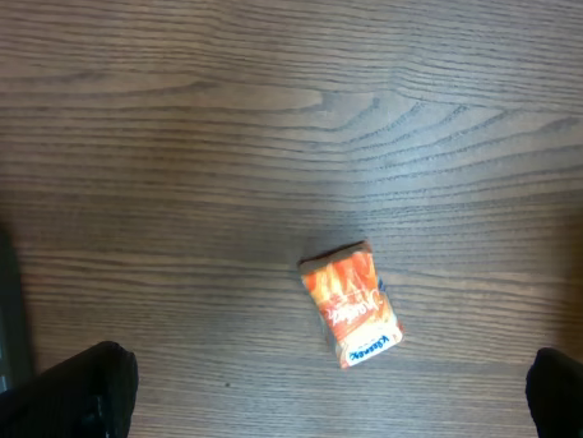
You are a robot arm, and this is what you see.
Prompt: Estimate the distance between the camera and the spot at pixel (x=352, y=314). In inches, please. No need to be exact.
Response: 11 inches

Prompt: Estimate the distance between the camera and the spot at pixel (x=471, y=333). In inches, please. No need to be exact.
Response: 12 inches

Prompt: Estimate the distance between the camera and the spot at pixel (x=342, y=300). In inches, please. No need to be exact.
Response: 11 inches

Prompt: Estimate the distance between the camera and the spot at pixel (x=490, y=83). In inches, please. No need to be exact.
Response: 11 inches

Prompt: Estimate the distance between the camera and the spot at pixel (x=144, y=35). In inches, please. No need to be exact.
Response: 11 inches

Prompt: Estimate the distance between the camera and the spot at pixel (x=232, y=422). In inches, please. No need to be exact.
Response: 13 inches

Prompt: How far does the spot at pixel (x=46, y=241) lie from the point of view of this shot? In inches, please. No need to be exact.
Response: 12 inches

